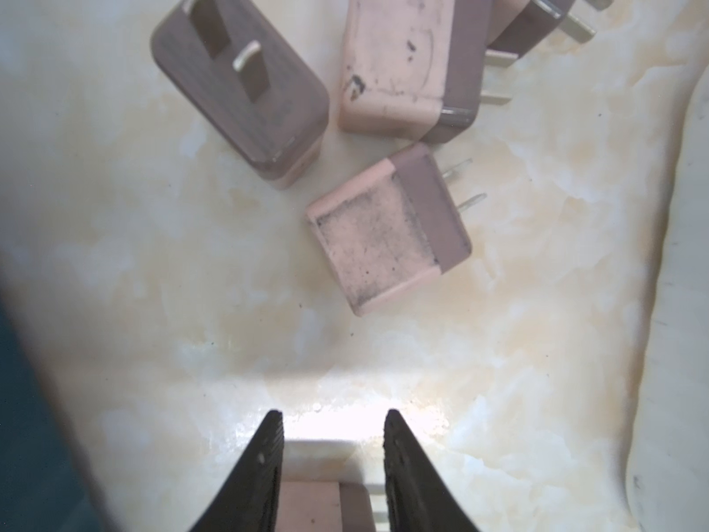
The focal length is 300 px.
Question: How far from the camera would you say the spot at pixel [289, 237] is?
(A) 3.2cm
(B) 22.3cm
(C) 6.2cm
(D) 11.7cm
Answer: (D)

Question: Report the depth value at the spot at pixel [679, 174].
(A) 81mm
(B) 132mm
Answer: (B)

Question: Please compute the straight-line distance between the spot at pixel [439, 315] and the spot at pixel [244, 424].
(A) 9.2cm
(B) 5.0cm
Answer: (A)

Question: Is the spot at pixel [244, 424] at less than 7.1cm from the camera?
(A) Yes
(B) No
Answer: (B)

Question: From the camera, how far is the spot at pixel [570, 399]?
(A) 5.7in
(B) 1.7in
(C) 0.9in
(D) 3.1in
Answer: (A)

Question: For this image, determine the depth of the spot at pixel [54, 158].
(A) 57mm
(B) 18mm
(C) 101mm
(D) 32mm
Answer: (C)

